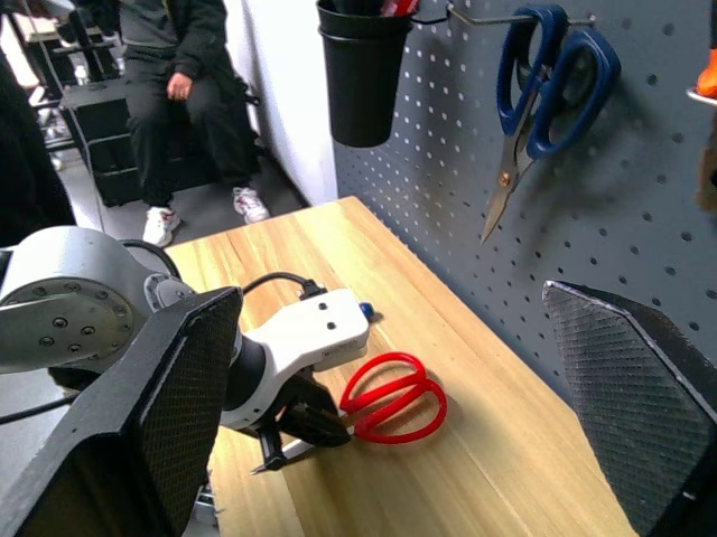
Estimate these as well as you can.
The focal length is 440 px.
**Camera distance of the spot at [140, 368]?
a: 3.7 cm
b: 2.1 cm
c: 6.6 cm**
c: 6.6 cm

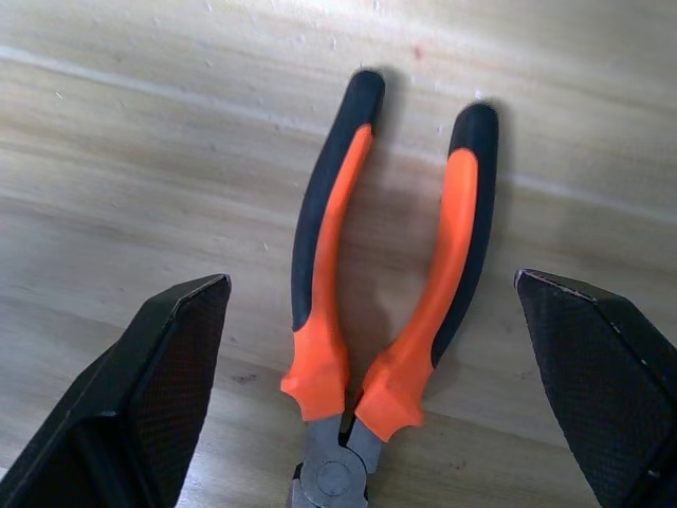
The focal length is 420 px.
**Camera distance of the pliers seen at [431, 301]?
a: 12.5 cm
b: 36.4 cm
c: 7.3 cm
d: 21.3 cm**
a: 12.5 cm

